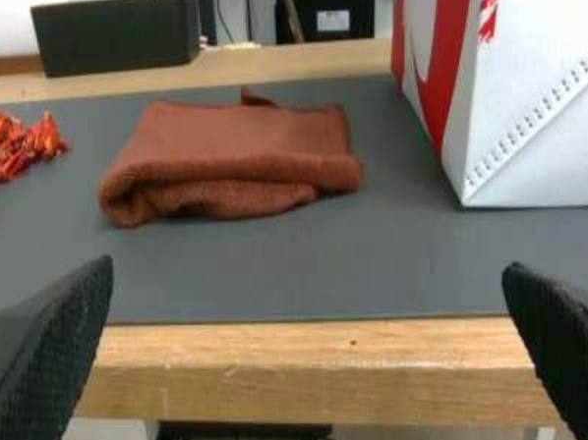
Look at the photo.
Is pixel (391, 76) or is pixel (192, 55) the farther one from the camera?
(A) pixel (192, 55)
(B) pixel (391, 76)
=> (A) pixel (192, 55)
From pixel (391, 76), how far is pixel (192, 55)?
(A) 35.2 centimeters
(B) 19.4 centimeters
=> (A) 35.2 centimeters
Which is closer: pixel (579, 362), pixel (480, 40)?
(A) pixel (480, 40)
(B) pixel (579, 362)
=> (B) pixel (579, 362)
